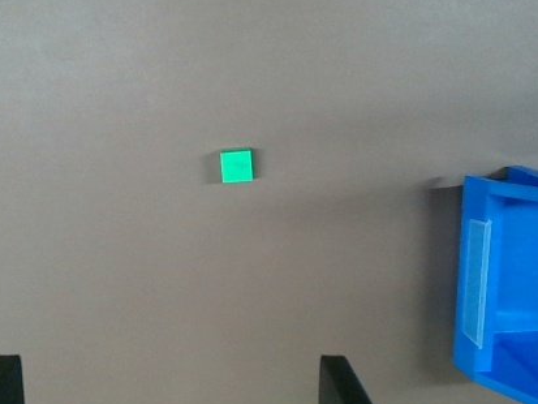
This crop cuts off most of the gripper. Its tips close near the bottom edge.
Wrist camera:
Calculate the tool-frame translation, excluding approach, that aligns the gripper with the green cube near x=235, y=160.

It's 5 cm right and 7 cm up.

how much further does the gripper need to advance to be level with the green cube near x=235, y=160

About 44 cm along the axis.

